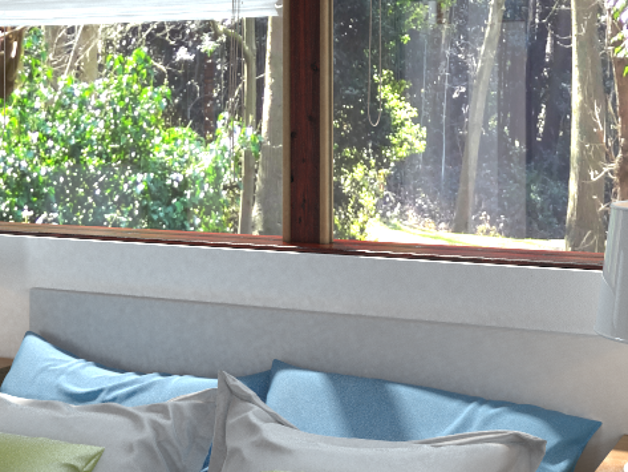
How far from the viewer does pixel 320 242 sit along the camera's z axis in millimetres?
3420

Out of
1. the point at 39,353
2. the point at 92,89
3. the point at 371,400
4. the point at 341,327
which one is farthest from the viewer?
the point at 92,89

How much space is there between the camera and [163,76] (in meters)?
3.63

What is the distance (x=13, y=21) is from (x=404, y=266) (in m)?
1.62

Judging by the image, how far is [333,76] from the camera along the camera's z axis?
3371mm

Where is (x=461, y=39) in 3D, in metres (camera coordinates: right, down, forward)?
(0.41, -0.55, 3.19)

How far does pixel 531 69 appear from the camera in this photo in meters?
3.12

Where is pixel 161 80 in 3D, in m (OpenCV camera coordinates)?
(-0.48, -0.49, 3.63)

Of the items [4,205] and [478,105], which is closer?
[478,105]

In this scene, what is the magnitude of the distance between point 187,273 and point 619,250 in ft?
4.69

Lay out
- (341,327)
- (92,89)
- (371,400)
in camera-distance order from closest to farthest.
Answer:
(371,400) < (341,327) < (92,89)

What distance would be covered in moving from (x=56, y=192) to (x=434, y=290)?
140cm

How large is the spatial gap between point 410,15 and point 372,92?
25 cm

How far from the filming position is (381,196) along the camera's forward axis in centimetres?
334

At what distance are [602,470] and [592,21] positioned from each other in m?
1.14

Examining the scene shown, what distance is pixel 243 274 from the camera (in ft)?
11.2

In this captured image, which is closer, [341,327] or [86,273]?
[341,327]

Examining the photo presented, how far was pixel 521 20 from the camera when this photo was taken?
3113 mm

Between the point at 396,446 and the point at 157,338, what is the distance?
1.03 meters

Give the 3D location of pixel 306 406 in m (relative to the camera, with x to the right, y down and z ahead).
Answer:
(-0.02, 0.43, 3.07)

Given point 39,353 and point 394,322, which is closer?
point 394,322

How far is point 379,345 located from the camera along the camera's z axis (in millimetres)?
3197

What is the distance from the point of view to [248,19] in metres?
3.48
